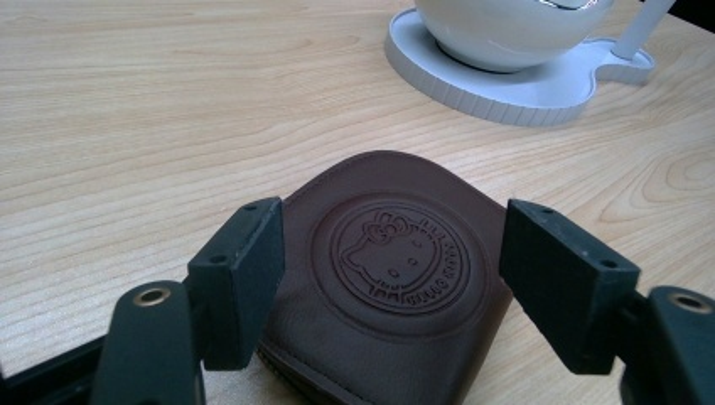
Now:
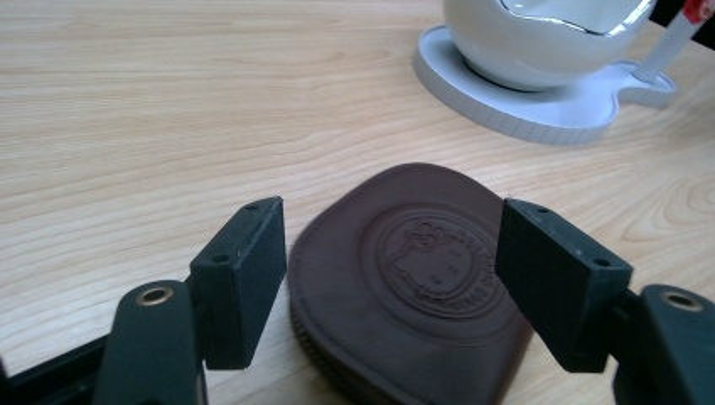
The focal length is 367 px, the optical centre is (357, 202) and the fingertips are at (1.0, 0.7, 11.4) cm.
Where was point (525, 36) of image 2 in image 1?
[496, 14]
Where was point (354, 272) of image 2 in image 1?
[306, 269]
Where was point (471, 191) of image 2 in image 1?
[437, 178]
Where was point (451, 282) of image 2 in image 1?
[409, 275]
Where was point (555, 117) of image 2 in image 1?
[532, 98]
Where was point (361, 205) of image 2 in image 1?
[317, 197]
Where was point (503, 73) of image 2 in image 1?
[477, 55]
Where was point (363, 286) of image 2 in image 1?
[314, 283]
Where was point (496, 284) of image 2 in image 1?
[458, 275]
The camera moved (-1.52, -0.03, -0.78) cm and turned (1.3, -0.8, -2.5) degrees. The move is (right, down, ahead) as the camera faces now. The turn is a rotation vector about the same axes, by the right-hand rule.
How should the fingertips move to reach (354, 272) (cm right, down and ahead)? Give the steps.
In image 1: (306, 269)
Lens distortion: small
Corrected for the turn = (306, 269) rotated by (-1.3, 0.8, 2.5) degrees = (308, 275)
Disparity in x = 308 - 354 = -46 px
Pixels from centre = 308 - 357 = -49 px
Depth = (focal length * move right - pixels from centre * move ahead) / disparity = (367 * (-1.52) - (-49) * (-0.78)) / (-46) = (-557.84 - 38.22) / (-46) = -596.06 / (-46) = 13.0 cm
Right of the camera = (x - centre x) * depth / focal length = (354 - 357) * 13.0 / 367 = -0.1 cm
Down from the camera = (y - centre y) * depth / focal length = (272 - 202) * 13.0 / 367 = 2.5 cm
Offset = (right, down, depth) - fingertips = (-0.1, 2.5, 13.0) - (1.0, 0.7, 11.4) = (-1.1, 1.8, 1.6) cm
Between the fingers? no
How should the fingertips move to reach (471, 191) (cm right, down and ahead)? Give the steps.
In image 1: (437, 178)
Lens distortion: small
Corrected for the turn = (437, 178) rotated by (-1.3, 0.8, 2.5) degrees = (443, 190)
Disparity in x = 443 - 471 = -28 px
Pixels from centre = 443 - 357 = 86 px
Depth = (focal length * move right - pixels from centre * move ahead) / disparity = (367 * (-1.52) - 86 * (-0.78)) / (-28) = (-557.84 - (-67.08)) / (-28) = -490.76 / (-28) = 17.5 cm
Right of the camera = (x - centre x) * depth / focal length = (471 - 357) * 17.5 / 367 = 5.4 cm
Down from the camera = (y - centre y) * depth / focal length = (191 - 202) * 17.5 / 367 = -0.5 cm
Offset = (right, down, depth) - fingertips = (5.4, -0.5, 17.5) - (1.0, 0.7, 11.4) = (4.4, -1.2, 6.1) cm
Between the fingers? no
